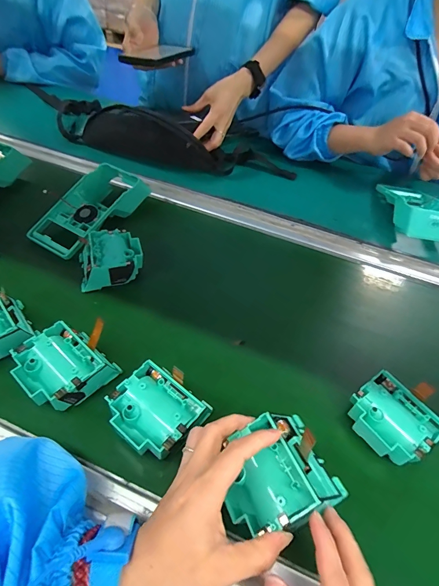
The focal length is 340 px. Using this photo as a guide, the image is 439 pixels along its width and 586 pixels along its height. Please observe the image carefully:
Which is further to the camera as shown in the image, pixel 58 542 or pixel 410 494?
pixel 410 494

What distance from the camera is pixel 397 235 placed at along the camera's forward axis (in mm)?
572

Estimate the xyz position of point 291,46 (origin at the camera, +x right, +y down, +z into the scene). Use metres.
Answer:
(0.139, -0.480, 0.655)

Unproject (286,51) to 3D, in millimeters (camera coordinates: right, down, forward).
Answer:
(130, -469, 654)

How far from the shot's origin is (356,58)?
620 mm

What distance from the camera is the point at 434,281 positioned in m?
0.513

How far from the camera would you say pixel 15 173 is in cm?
58.7

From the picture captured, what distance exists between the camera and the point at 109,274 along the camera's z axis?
0.419 meters

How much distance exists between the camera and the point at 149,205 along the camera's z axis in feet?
1.846

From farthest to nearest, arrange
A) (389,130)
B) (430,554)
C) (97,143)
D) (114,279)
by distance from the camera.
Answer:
(97,143), (389,130), (114,279), (430,554)

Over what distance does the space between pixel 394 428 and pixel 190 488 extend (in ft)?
0.663

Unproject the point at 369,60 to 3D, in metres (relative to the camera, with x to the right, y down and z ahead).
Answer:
(0.273, -0.423, 0.612)

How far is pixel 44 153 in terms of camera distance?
64.1cm

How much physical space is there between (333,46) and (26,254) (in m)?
0.646

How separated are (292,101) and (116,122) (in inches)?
13.79

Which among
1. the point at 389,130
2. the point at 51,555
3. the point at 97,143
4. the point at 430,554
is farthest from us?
the point at 97,143

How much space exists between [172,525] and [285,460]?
92 millimetres

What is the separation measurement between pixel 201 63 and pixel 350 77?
0.296 m

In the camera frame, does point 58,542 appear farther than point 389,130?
No

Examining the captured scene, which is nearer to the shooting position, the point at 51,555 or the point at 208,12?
the point at 51,555

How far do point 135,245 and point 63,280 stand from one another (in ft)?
0.401

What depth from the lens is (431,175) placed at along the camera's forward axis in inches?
24.11

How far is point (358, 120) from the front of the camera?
68.3 centimetres
